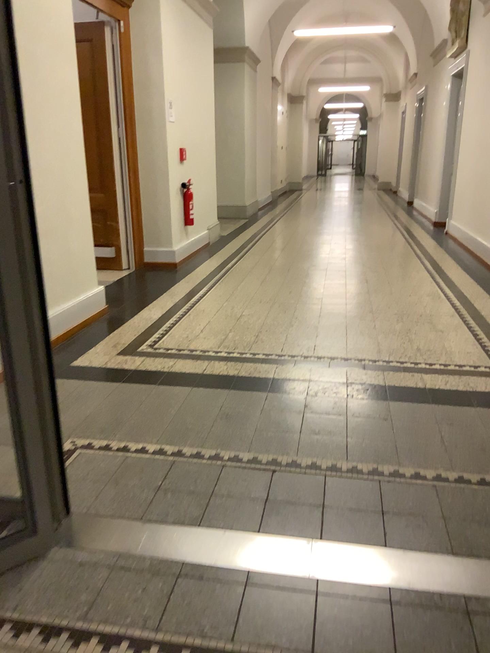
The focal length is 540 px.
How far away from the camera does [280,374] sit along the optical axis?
9.88 ft

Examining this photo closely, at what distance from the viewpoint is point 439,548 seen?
1.68 metres

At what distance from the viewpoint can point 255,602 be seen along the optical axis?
1463 millimetres

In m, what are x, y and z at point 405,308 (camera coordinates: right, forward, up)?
(1.26, 4.23, 0.08)

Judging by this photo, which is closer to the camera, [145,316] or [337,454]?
[337,454]

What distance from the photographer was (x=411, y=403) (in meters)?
2.66

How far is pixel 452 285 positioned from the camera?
4.86 m

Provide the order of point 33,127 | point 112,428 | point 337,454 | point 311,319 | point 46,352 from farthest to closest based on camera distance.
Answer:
point 311,319 > point 33,127 > point 112,428 > point 337,454 > point 46,352

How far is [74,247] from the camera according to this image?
3.73 meters

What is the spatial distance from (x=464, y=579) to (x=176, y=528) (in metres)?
0.88

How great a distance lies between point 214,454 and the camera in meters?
2.20

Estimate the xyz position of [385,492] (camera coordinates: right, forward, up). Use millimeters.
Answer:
(509, 1947, -623)

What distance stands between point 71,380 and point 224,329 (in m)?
1.17

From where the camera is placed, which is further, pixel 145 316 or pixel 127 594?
pixel 145 316

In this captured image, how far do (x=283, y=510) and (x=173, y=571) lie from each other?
45 cm

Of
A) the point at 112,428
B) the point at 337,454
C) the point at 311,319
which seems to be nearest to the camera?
the point at 337,454

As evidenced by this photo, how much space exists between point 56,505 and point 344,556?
35.6 inches

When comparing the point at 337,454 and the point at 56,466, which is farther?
the point at 337,454

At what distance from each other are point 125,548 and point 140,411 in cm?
97

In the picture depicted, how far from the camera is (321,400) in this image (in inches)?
106

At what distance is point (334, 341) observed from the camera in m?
3.53

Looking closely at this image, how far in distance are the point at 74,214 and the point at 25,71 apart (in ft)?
2.98

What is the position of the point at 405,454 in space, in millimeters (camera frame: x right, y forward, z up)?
(657, 2197, -547)
